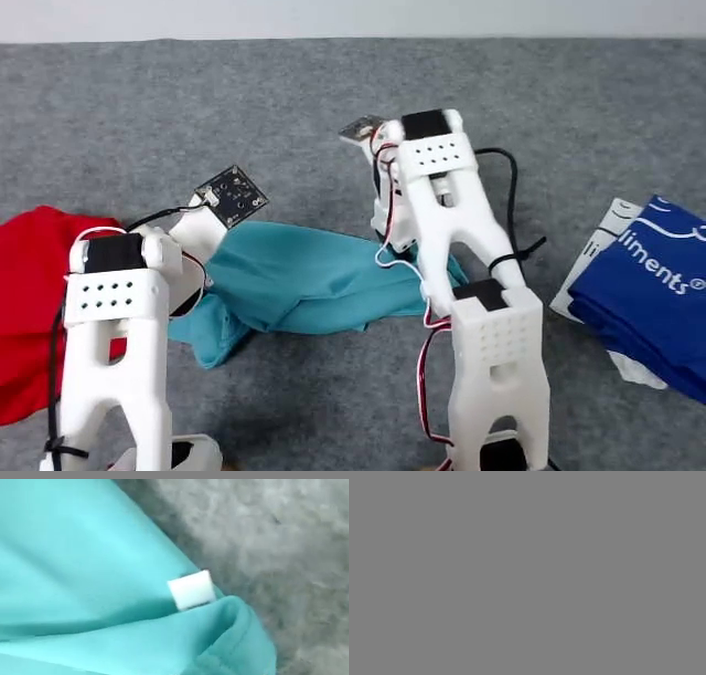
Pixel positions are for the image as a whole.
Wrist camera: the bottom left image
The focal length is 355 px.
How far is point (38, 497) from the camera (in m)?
0.11
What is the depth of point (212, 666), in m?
0.12
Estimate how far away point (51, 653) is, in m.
0.14
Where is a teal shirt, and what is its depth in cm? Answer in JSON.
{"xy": [65, 582], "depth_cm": 12.6}
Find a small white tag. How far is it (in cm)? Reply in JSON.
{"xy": [191, 589], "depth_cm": 12.5}
